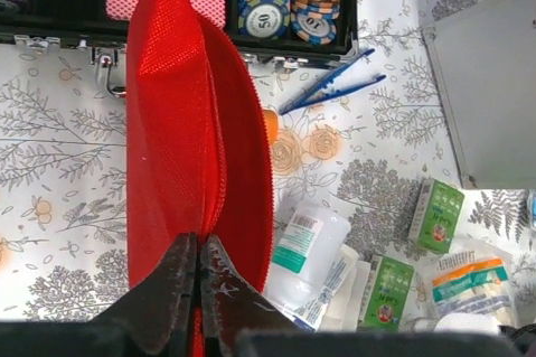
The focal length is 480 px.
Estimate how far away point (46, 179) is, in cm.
34.7
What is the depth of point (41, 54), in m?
0.346
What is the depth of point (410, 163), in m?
0.436
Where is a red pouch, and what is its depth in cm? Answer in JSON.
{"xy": [196, 142], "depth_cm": 15.2}
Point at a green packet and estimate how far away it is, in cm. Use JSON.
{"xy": [391, 273], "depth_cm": 40.9}
